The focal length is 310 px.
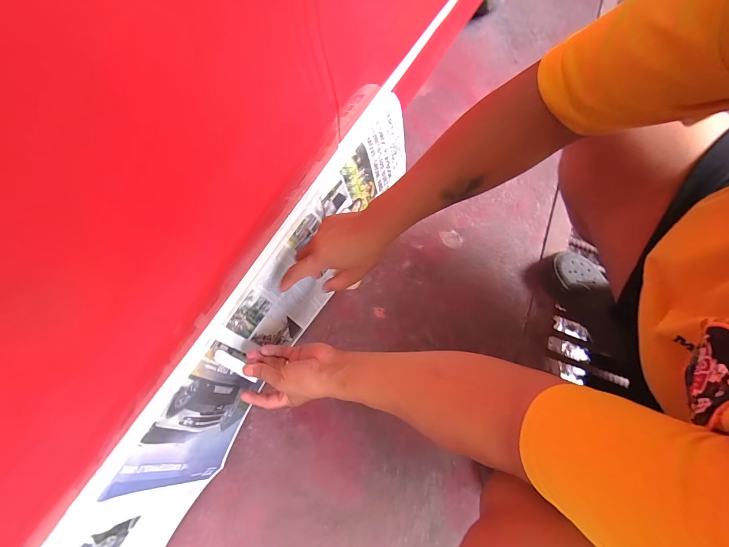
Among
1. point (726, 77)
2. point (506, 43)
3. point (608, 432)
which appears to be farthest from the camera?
point (506, 43)

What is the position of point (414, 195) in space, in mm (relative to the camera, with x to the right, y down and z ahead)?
(60, -94, 371)

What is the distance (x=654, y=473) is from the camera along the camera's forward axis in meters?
0.16

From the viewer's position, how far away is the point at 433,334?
68.1cm

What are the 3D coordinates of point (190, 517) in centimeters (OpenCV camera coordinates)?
(-31.7, 44.4, 56.3)

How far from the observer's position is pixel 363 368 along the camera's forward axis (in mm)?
389

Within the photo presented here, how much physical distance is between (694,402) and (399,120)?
626 mm

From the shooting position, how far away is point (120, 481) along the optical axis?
0.40 metres

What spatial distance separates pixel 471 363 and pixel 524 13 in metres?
1.30

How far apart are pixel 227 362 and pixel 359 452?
326 millimetres

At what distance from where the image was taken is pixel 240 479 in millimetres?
583

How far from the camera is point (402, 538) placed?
535 millimetres

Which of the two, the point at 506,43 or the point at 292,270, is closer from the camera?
the point at 292,270

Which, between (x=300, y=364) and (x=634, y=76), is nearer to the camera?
(x=634, y=76)

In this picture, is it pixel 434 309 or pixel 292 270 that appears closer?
pixel 292 270

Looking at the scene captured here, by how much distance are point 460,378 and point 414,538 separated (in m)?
0.41

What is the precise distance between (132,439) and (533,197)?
93.3 cm

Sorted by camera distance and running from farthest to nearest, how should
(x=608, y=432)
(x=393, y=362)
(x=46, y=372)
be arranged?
1. (x=46, y=372)
2. (x=393, y=362)
3. (x=608, y=432)

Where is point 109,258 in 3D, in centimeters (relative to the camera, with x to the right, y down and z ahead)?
(-47.5, -2.8, 57.6)

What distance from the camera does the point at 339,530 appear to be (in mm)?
543

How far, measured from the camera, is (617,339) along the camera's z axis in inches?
24.90

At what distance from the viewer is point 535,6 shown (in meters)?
1.08

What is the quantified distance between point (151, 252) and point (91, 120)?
23.1 cm
